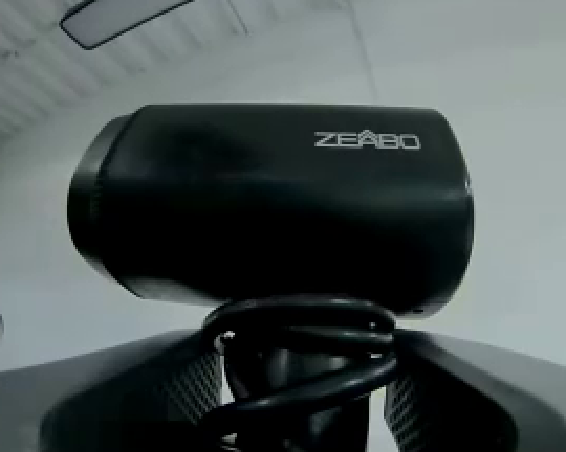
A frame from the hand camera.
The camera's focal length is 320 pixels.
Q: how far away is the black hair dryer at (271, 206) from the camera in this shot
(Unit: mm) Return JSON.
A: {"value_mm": 94}
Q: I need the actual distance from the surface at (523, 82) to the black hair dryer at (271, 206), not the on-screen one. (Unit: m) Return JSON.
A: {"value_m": 1.35}
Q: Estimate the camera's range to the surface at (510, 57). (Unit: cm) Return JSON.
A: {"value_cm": 97}
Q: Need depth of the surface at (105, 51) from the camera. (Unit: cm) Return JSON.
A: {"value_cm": 158}
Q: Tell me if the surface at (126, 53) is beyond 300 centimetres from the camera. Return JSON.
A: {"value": false}
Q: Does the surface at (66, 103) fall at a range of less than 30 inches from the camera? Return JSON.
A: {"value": false}
